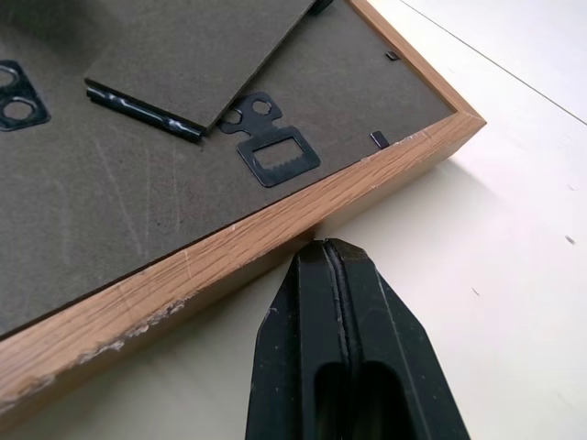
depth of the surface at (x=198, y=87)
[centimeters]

10.0 centimeters

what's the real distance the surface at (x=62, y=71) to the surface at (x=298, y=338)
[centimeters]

9.4 centimeters

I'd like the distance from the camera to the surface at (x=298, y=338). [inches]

2.4 inches

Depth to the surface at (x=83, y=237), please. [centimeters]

7.5 centimeters

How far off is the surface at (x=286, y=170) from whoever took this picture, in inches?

3.8 inches

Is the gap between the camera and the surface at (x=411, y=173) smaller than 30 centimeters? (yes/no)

Yes

